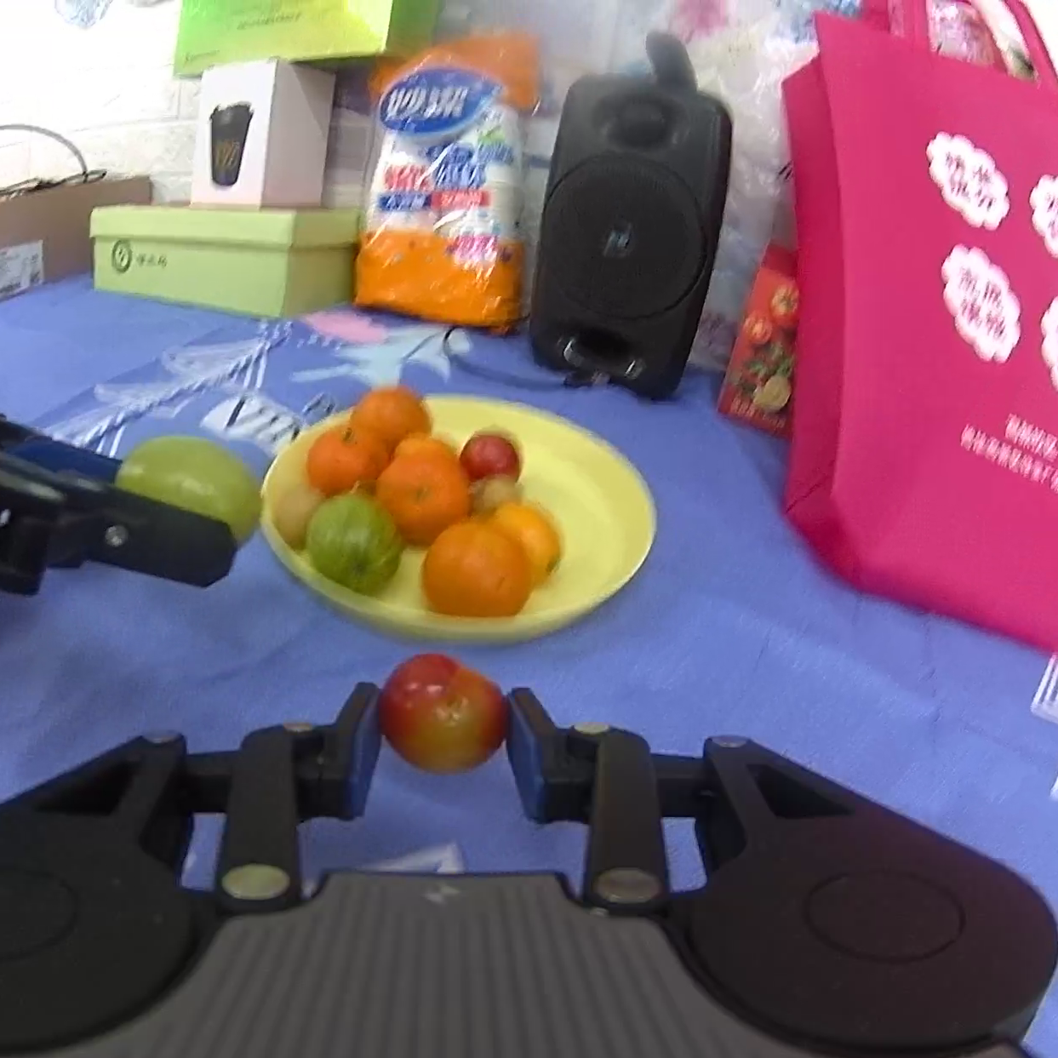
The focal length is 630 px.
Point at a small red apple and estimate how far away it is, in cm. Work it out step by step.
Position in the image: (444, 713)
Endpoints: (383, 685), (499, 747)
Size in the image = sqrt((499 - 383)^2 + (747 - 685)^2) = 132 px
Physical size ≈ 2.7 cm
Distance = focal length * physical size / size in the image = 630 * 2.7 / 132 = 12.9 cm
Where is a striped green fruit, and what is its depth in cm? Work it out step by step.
Position in the image: (354, 531)
Endpoints: (310, 519), (399, 563)
Size in the image = sqrt((399 - 310)^2 + (563 - 519)^2) = 99 px
Physical size ≈ 4.0 cm
Distance = focal length * physical size / size in the image = 630 * 4.0 / 99 = 25.5 cm
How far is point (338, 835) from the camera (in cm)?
16.4
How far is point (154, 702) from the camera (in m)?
0.194
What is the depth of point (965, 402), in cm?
25.1
